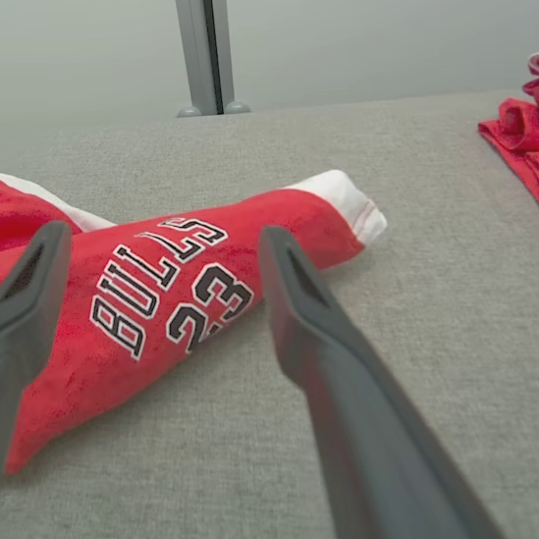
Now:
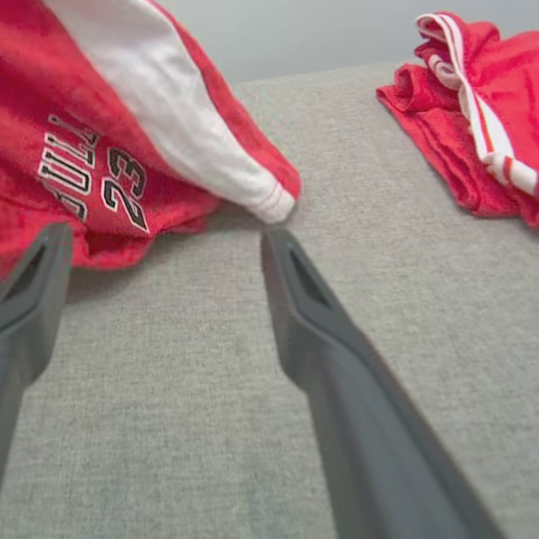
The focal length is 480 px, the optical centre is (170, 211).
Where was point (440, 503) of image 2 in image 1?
on the gripper
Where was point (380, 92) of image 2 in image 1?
[483, 127]
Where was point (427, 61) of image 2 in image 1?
[538, 99]
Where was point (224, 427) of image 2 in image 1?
hidden
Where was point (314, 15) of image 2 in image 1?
[397, 37]
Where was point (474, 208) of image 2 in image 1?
out of view
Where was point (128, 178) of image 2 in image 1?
moved
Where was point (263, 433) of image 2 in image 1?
hidden
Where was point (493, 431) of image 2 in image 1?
out of view
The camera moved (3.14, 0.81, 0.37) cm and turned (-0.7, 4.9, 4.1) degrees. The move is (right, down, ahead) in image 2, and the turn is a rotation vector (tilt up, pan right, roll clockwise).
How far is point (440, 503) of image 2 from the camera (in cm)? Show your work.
In image 1: it moves with the camera, so can't triangulate
Estimated depth ≈ 5.4 cm
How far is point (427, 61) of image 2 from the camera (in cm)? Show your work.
In image 1: (538, 99)
Lens distortion: too large to triangulate
Estimated depth ≈ 29.7 cm
